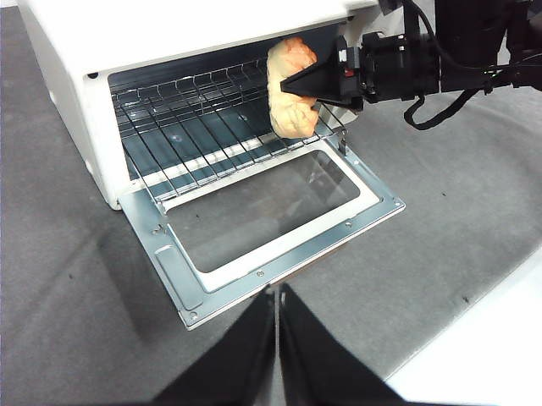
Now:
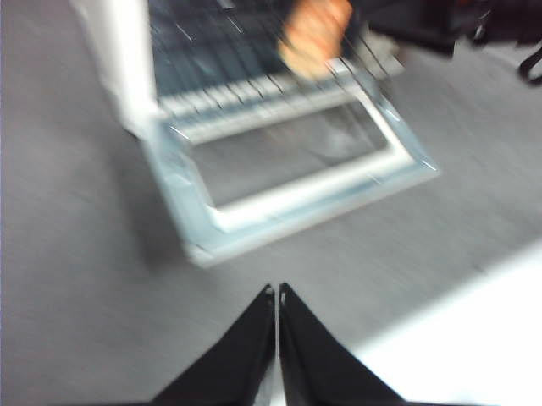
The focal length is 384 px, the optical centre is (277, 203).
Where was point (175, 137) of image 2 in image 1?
[156, 207]
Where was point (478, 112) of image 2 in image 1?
[435, 147]
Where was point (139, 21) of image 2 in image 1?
[112, 112]
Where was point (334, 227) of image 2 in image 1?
[316, 272]
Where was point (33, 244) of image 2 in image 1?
[26, 328]
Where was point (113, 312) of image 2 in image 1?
[109, 387]
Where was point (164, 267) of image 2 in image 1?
[156, 334]
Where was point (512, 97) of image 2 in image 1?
[464, 130]
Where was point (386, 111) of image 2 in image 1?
[347, 156]
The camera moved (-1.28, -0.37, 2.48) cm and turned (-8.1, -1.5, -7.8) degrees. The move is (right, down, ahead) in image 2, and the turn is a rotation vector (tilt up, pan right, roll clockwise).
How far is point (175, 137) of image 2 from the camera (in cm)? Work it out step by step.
Match in image 1: (156, 207)
Lens distortion: small
Corrected for the turn = (156, 207) rotated by (8.1, 1.5, 7.8) degrees = (170, 137)
Disparity in x = 170 - 175 = -5 px, too small to triangulate
Depth by eye ~ 38.6 cm
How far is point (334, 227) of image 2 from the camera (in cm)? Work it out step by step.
Match in image 1: (316, 272)
Lens distortion: small
Corrected for the turn = (316, 272) rotated by (8.1, 1.5, 7.8) degrees = (320, 223)
Disparity in x = 320 - 334 = -14 px
Pixels from centre = 320 - 277 = 43 px
Depth = (focal length * move right - pixels from centre * move ahead) / disparity = (384 * (-1.28) - 43 * 2.48) / (-14) = (-491.52 - 106.64) / (-14) = -598.16 / (-14) = 42.7 cm
